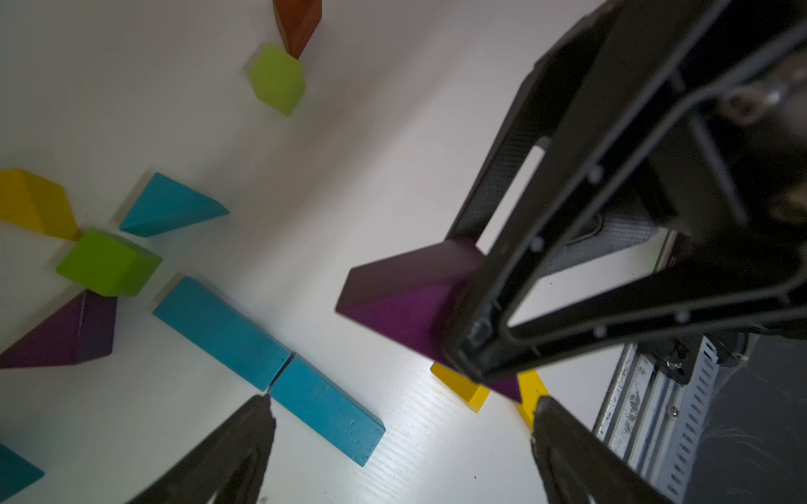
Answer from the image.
What's the sideways correction so the jaws line up with the blue bars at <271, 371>? Measure in centimeters. Reply in plain English.
Looks like 9.5 cm left.
how far left right up down to get on the teal wedge at <170, 207>
Measure in centimeters. Reply in plain English.
Approximately 15.4 cm left and 2.8 cm up.
How far laterally do the gripper fingers have to travel to be aligned with the green cube? Measure in centimeters. Reply in plain English.
Roughly 9.6 cm left for the green cube.
Which way and how far, horizontally and vertically, to line the fingers up with the brown wedge at <299, 22>? Measure in centimeters. Reply in plain English.
The move is 8.4 cm left and 14.0 cm up.
Does pointing the jaws straight at the green cube require an upward or a downward shift in the gripper camera image? Reply in plain English.
Go up to aim at the green cube.
